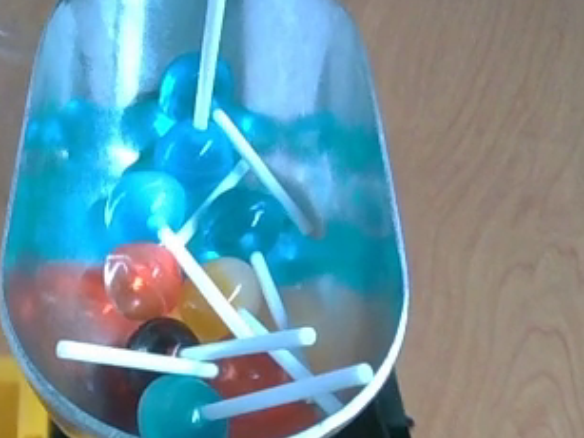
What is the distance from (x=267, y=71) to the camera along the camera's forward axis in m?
0.158

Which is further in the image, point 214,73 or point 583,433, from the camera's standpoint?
point 583,433

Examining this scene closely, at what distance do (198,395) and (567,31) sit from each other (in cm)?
54.4

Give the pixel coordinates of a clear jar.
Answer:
(31, 4)

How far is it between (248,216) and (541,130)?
396 mm

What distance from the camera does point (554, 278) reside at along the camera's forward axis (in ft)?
1.366

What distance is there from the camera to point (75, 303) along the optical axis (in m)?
0.126

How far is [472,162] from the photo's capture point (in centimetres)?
47.3

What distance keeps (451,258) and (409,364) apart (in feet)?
0.254

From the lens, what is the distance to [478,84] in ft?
1.739

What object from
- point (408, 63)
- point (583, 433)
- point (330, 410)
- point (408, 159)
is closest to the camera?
point (330, 410)

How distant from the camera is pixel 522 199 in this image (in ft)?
1.499

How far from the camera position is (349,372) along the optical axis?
0.109 metres

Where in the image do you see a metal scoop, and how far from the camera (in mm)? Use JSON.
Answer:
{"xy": [288, 56], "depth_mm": 157}

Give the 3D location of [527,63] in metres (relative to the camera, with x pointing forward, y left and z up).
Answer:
(0.554, -0.161, 0.105)

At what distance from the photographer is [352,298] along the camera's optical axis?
0.130 meters

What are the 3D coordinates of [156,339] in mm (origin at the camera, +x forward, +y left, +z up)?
(128, 24, -21)

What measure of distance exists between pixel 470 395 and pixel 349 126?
0.246m

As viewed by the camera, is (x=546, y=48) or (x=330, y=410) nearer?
(x=330, y=410)
